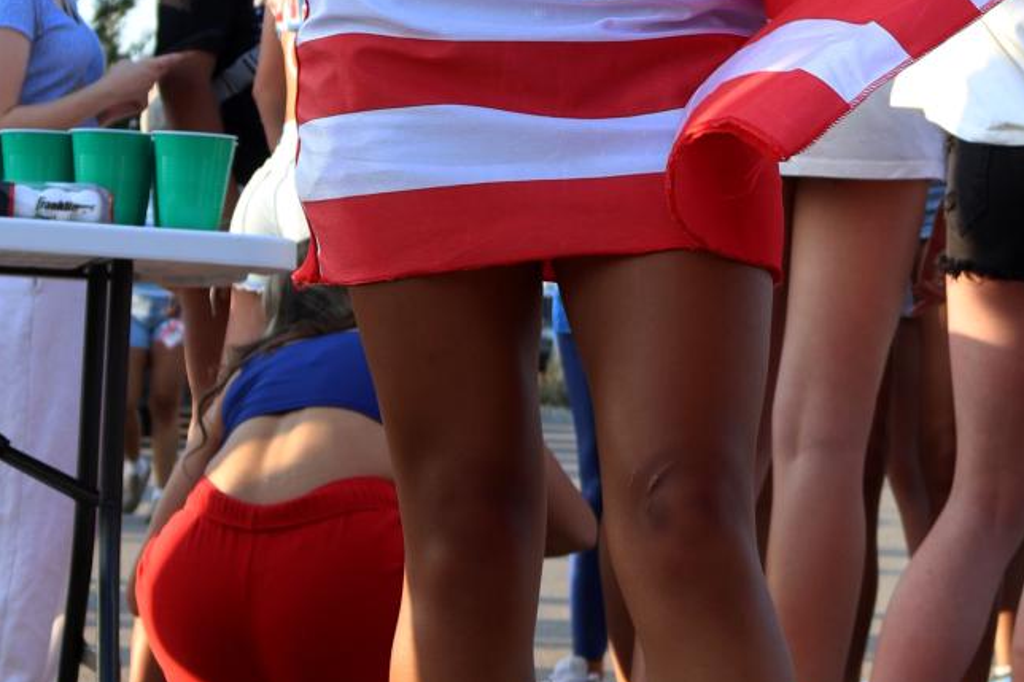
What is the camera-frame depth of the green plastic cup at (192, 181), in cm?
533.2
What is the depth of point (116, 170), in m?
5.297
